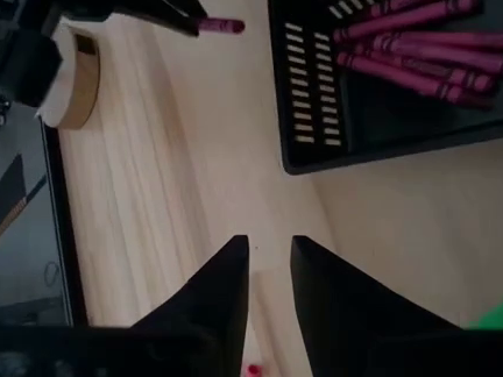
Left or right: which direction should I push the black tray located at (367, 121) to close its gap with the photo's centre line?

left

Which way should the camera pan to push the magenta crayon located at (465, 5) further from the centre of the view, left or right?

left

